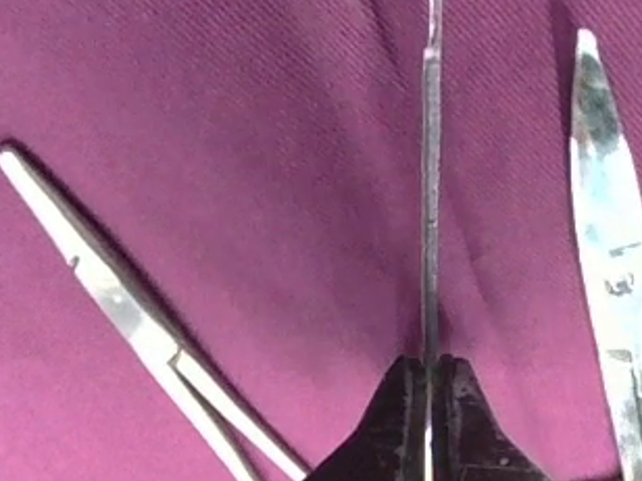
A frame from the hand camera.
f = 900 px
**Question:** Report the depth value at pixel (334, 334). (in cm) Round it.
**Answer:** About 15 centimeters.

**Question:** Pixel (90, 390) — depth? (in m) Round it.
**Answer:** Looks like 0.16 meters.

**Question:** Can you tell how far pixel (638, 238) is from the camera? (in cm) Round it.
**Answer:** Estimated at 13 centimeters.

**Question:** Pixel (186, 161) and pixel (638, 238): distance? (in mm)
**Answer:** The distance is about 65 millimeters.

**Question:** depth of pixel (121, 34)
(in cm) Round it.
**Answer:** 11 centimeters or so.

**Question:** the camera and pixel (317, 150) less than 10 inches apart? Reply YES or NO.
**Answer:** YES.

